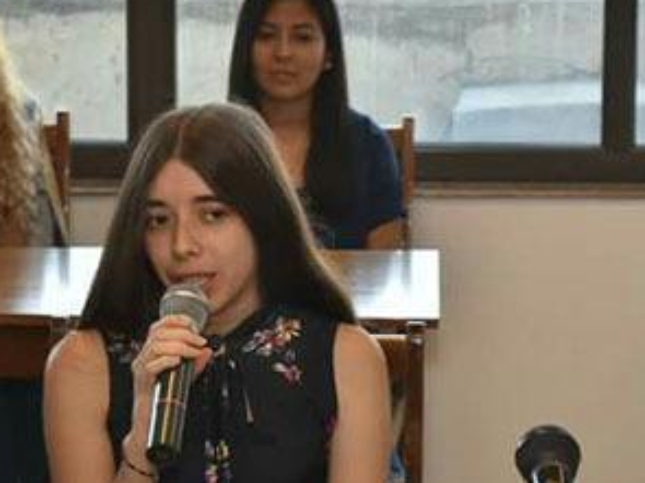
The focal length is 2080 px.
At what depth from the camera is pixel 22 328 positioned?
319cm

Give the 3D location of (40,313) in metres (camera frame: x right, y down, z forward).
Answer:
(-0.43, 0.11, 3.20)

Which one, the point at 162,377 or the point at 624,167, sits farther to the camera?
the point at 624,167

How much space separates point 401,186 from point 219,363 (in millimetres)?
1753

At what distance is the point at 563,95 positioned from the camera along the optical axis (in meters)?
4.37

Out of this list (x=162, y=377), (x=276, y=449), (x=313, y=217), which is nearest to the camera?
(x=162, y=377)

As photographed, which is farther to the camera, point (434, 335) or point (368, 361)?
point (434, 335)

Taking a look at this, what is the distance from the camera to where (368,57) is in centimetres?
439

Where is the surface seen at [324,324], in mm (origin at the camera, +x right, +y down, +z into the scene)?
(3, 96, 2415)

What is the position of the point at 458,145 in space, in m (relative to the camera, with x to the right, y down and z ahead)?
(0.28, -0.20, 4.37)

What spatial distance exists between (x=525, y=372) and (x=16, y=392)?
3.84ft

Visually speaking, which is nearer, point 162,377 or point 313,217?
point 162,377

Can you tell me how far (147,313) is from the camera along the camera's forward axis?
2.38 meters

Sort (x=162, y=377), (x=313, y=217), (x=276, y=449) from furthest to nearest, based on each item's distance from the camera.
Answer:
(x=313, y=217), (x=276, y=449), (x=162, y=377)

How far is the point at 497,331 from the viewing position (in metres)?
4.35

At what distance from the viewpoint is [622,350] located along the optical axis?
14.3ft

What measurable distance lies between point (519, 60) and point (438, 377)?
683 millimetres

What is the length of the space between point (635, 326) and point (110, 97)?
47.1 inches

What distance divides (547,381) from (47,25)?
4.22 ft

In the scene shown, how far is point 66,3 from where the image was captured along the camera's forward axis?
4349mm

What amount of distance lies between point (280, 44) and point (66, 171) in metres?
0.49

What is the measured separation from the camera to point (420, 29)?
4.37 m

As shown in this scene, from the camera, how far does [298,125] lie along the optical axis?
414cm
